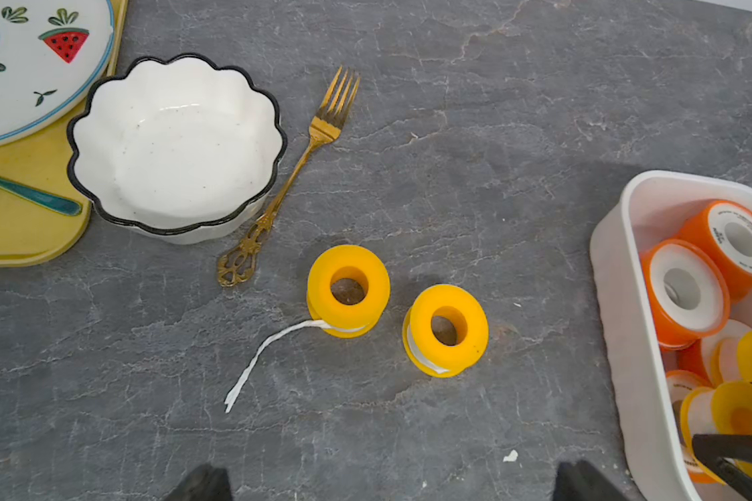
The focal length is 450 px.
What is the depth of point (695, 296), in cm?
34.0
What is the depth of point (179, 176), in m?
0.34
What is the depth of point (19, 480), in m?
0.25
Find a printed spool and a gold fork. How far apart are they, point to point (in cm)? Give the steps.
Printed spool: at (446, 301), depth ~ 32.4 cm
Gold fork: at (236, 265), depth ~ 32.5 cm
Gap across the image ~ 15.3 cm
Depth gap = 32.5 - 32.4 = 0.1 cm
Straight-line distance = sqrt(gap across the image**2 + depth gap**2) = sqrt(15.3**2 + 0.1**2) = 15.3 cm
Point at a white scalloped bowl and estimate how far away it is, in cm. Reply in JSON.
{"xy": [178, 142], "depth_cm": 35.0}
